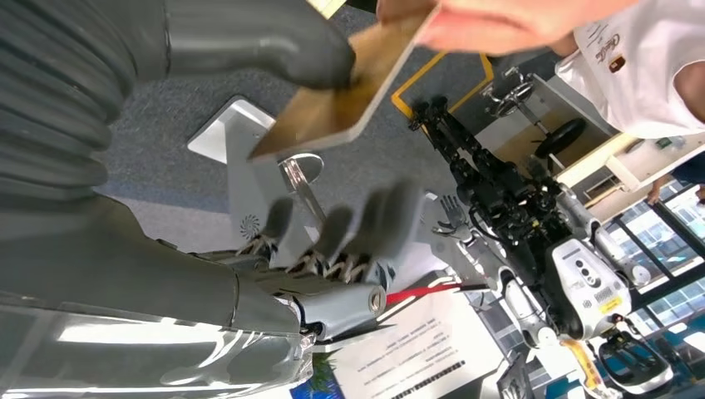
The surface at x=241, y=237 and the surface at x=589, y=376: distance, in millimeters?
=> Estimated: 1610 millimeters.
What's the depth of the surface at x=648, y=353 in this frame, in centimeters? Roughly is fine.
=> Roughly 154 centimeters.
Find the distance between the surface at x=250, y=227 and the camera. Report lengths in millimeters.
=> Depth: 1315 millimeters.
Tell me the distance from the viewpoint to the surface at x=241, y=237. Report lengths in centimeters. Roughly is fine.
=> 133 centimeters, roughly.
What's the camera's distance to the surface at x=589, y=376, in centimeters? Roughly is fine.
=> Depth: 157 centimeters.
